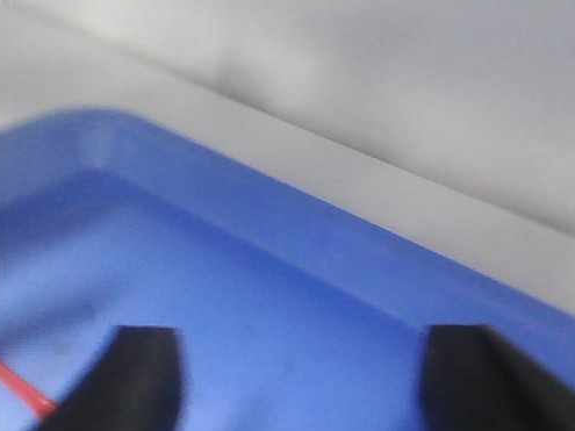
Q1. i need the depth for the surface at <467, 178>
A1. Depth: 15.7 inches.

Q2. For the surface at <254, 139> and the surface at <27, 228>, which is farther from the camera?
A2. The surface at <254, 139> is the more distant one.

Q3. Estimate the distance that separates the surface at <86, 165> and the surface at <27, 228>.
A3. I get 2.1 inches.

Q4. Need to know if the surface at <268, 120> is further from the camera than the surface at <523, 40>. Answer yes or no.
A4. Yes

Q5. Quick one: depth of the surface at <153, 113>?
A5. The surface at <153, 113> sits about 17.5 inches away.

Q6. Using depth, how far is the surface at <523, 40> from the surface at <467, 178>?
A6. Close to 3.8 inches.

